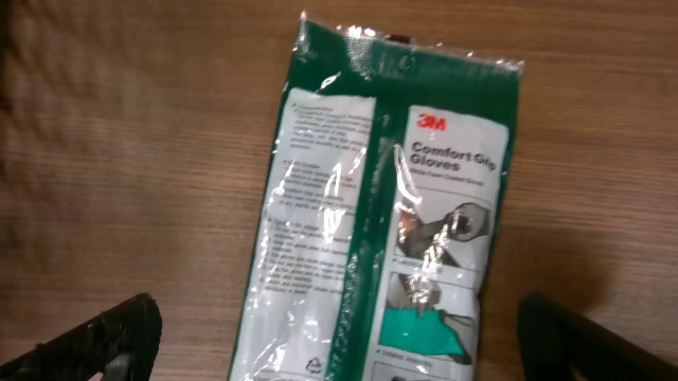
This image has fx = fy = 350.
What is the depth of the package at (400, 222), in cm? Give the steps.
Real size ~ 12.8 cm
Edge pixels: (264, 197), (492, 240)
Apparent size = sqrt((492 - 264)**2 + (240 - 197)**2) = 232 px
Depth = focal length * real size / apparent size = 350 * 12.8 / 232 = 19.3 cm
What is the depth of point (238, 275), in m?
0.20
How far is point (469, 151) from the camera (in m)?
0.19
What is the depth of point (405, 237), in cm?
18.5
